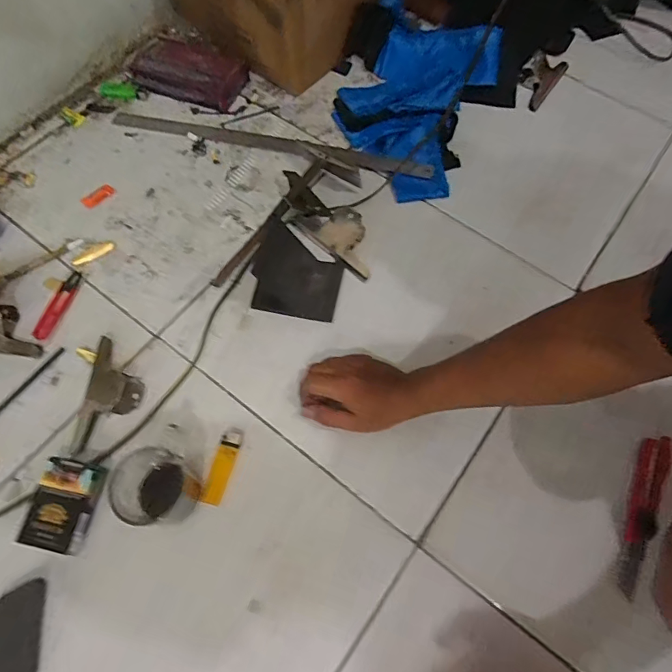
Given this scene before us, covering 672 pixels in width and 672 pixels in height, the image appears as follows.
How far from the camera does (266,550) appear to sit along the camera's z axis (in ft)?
1.604

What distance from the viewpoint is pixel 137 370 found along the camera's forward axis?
1.869ft

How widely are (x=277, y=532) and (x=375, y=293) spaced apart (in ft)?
1.041

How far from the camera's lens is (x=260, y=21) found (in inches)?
27.08

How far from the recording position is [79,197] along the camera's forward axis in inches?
26.56

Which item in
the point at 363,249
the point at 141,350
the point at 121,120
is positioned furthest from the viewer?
the point at 121,120

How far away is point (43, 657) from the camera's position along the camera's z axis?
1.456ft

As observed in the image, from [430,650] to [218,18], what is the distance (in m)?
0.899

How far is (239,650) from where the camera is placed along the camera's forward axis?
45.9 cm

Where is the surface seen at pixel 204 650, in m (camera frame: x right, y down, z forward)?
(-0.131, 0.313, 0.458)

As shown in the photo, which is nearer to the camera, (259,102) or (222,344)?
(222,344)

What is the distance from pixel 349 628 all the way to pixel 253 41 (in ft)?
2.680

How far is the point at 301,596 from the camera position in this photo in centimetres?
47.6

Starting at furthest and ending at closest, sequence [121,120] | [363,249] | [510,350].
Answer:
[121,120]
[363,249]
[510,350]

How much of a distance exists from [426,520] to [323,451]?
0.449 ft

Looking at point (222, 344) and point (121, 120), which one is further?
point (121, 120)

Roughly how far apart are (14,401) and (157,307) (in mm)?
199

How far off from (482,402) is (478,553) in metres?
0.171

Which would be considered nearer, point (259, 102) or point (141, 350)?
point (141, 350)

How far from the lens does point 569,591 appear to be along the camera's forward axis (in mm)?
476

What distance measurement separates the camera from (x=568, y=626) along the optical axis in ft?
1.525

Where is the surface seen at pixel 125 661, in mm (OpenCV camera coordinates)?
(-206, 318, 450)

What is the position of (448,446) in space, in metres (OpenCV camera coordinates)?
(0.130, 0.127, 0.531)
